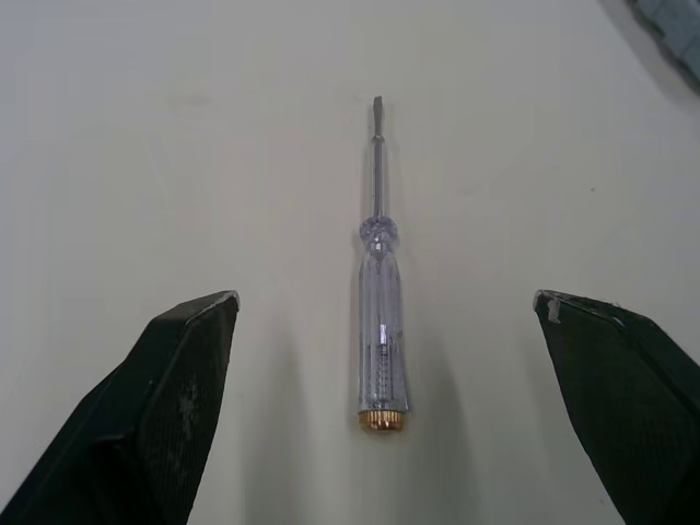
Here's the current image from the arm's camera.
- Which of these two is further from the camera: the point at (289, 428), the point at (334, 207)?
= point at (334, 207)
- Depth to the point at (399, 389), please. Use centimeters.
= 13.0
- How far off is the point at (202, 304) from the point at (334, 207) (centimeters)?
= 8.3
- At what distance from the camera does the point at (202, 304) appear (centimeters)?
= 8.8
- How far away from the viewer does the point at (301, 321) sit (centimeters)?
= 14.3
- How much distance separates the camera from the point at (419, 336) (centimeters)?
= 14.0
- How far back from the lens is the point at (273, 505) (centimeters)?
= 12.0
- Please give distance of the point at (273, 505) from the point at (399, 389). Use centimeters.
= 4.8
